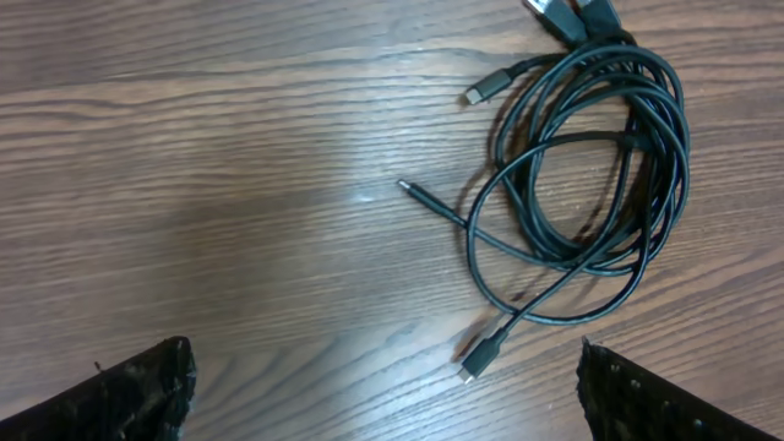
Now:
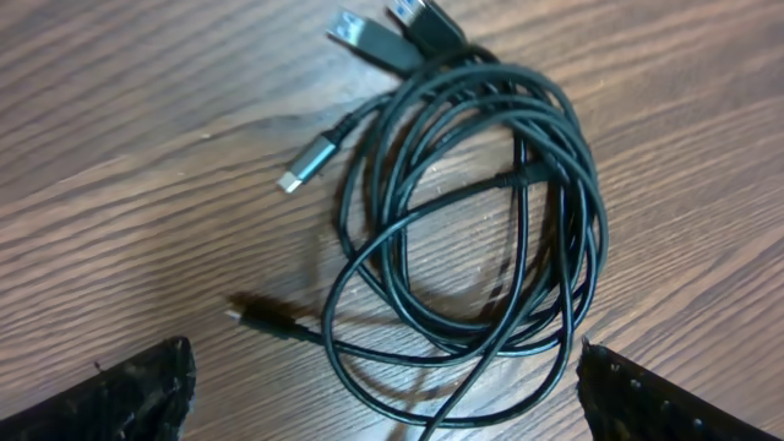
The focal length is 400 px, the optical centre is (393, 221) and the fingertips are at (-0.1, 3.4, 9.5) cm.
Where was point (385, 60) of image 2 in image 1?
[561, 30]
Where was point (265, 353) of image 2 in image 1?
[408, 226]
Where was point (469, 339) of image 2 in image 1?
[564, 252]
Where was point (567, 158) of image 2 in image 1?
[669, 131]
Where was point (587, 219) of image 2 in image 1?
[673, 185]
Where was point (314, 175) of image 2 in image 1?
[489, 98]
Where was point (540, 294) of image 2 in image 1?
[621, 237]
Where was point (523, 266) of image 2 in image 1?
[615, 212]
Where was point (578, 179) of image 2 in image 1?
[674, 151]
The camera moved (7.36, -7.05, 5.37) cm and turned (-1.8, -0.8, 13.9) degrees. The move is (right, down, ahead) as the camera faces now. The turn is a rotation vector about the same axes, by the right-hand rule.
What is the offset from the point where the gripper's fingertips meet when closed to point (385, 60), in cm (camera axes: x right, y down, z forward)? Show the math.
In image 1: (561, 30)
Lens distortion: small
With the camera's turn undone = (561, 30) rotated by (1.8, 0.8, -13.9) degrees = (517, -23)
Shift in x = 517 - 385 = 132 px
Pixels from centre = 517 - 393 = 124 px
Depth = (focal length × move right - pixels from centre × move ahead) / shift = (400 × 7.36 - 124 × 5.37) / 132 = (2944 - 665.88) / 132 = 2278.12 / 132 = 17.3 cm
Right of the camera = (x - centre x) × depth / focal length = (385 - 393) × 17.3 / 400 = -0.3 cm
Down from the camera = (y - centre y) × depth / focal length = (60 - 221) × 17.3 / 400 = -7.0 cm
From the fingertips = (right, down, depth) - fingertips = (-0.3, -7.0, 17.3) - (-0.1, 3.4, 9.5) = (-0.2, -10.4, 7.8) cm
Between the fingers? no
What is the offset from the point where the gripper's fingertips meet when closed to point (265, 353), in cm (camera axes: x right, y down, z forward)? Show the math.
In image 1: (408, 226)
Lens distortion: small
With the camera's turn undone = (408, 226) rotated by (1.8, 0.8, -13.9) degrees = (413, 209)
Shift in x = 413 - 265 = 148 px
Pixels from centre = 413 - 393 = 20 px
Depth = (focal length × move right - pixels from centre × move ahead) / shift = (400 × 7.36 - 20 × 5.37) / 148 = (2944 - 107.4) / 148 = 2836.6 / 148 = 19.2 cm
Right of the camera = (x - centre x) × depth / focal length = (265 - 393) × 19.2 / 400 = -6.1 cm
Down from the camera = (y - centre y) × depth / focal length = (353 - 221) × 19.2 / 400 = 6.3 cm
From the fingertips = (right, down, depth) - fingertips = (-6.1, 6.3, 19.2) - (-0.1, 3.4, 9.5) = (-6.0, 2.9, 9.7) cm
Between the fingers? no
